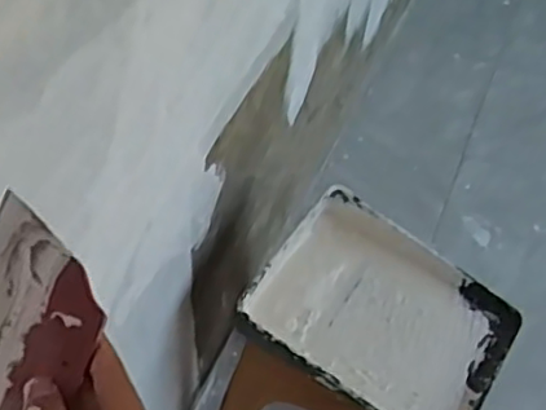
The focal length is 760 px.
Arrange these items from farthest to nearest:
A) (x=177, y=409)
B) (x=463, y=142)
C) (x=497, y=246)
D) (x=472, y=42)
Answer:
(x=472, y=42)
(x=463, y=142)
(x=497, y=246)
(x=177, y=409)

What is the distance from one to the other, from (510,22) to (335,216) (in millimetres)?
1264

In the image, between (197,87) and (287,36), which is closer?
(197,87)

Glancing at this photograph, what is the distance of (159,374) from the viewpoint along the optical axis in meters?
1.092

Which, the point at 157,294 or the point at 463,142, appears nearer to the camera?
the point at 157,294

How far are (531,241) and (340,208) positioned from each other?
0.726 metres

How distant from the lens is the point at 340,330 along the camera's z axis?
1.067 metres

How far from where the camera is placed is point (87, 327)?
395mm

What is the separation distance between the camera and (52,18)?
50.4 cm

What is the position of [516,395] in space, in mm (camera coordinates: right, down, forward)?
(473, 369, 1447)

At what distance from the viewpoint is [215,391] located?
1.441 meters

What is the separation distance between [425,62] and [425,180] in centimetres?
39.1

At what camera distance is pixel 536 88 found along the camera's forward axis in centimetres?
198.5

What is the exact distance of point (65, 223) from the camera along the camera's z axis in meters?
0.620

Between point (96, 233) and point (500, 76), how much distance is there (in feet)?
5.134

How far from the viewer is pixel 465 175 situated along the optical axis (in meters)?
1.810

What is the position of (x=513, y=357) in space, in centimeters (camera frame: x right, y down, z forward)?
(48.3, 30.7, 150.4)

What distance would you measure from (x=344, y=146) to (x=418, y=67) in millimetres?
344

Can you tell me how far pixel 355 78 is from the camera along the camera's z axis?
1695mm

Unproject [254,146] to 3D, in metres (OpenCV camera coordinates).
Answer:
(-0.028, -0.086, 1.125)

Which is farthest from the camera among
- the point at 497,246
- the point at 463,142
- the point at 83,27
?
the point at 463,142

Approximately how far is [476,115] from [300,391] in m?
1.090

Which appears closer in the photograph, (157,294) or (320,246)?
(157,294)
